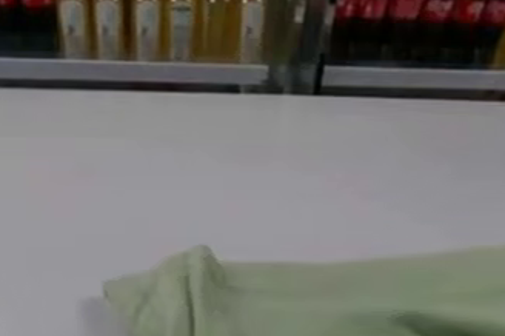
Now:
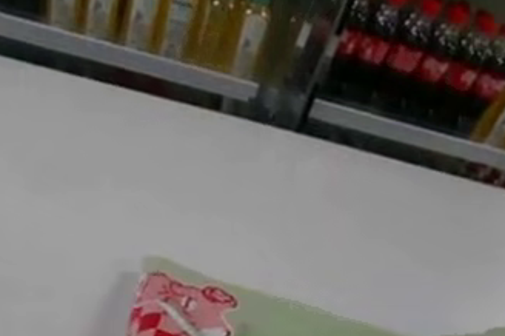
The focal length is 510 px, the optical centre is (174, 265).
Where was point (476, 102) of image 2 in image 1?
[489, 30]
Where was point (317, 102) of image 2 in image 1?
[328, 69]
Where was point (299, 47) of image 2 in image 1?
[298, 22]
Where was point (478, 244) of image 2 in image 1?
[498, 157]
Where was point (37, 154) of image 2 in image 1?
[82, 161]
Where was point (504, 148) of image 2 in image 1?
out of view
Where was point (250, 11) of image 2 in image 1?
[245, 0]
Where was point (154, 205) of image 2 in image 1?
[188, 181]
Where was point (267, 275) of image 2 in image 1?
[296, 217]
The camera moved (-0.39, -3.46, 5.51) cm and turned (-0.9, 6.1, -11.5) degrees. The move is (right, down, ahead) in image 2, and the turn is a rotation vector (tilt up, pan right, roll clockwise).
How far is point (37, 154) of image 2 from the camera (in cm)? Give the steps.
Match in image 1: (82, 161)
Lens distortion: small
Corrected for the turn = (82, 161) rotated by (0.9, -6.1, 11.5) degrees = (49, 128)
Parallax in y = 128 - 154 = -26 px
Pixels from centre = 128 - 265 = -137 px
Depth = (focal length · move down - pixels from centre · move ahead) / parallax = (510 · (-3.46) - (-137) · 5.51) / (-26) = (-1764.6 - (-754.87)) / (-26) = -1009.73 / (-26) = 38.8 cm
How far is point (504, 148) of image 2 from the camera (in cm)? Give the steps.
Match in image 1: out of view, so can't triangulate
Estimated depth ≈ 115.6 cm
